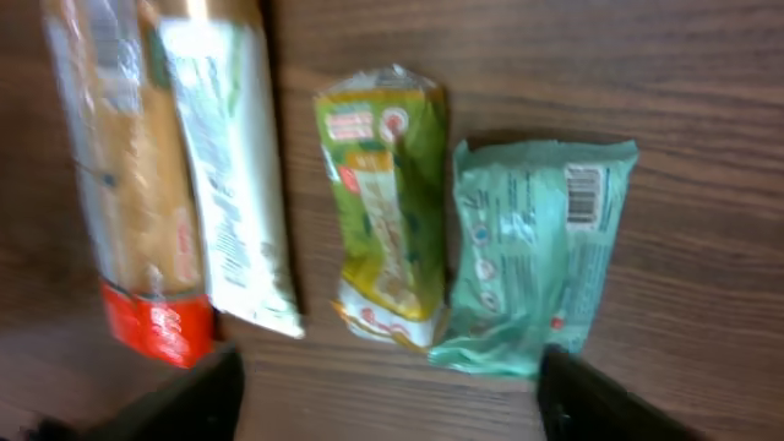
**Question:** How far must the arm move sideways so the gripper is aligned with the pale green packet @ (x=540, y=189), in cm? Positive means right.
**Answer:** +6.8

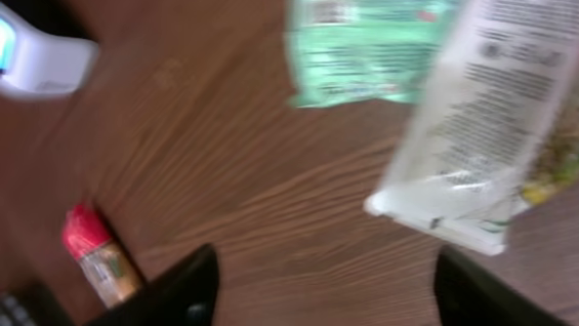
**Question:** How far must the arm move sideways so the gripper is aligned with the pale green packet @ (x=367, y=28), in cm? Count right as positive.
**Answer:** +2.6

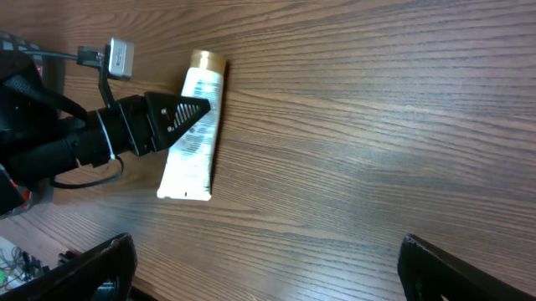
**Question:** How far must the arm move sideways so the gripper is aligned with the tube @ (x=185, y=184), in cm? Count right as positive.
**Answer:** -12.2

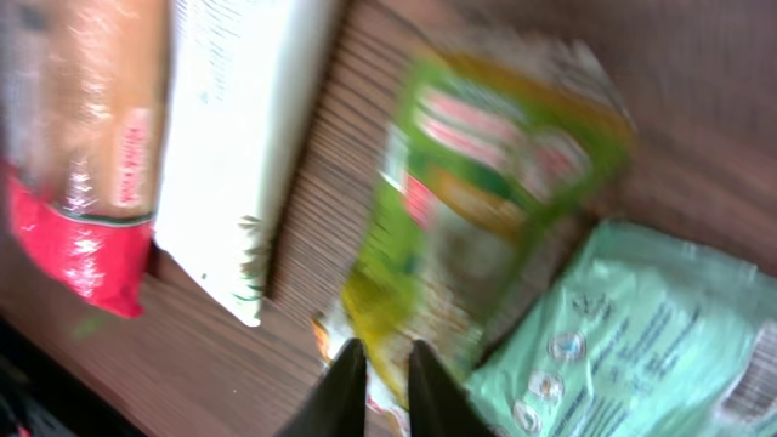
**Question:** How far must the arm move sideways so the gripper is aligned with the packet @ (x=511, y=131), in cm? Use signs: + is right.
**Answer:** +2.8

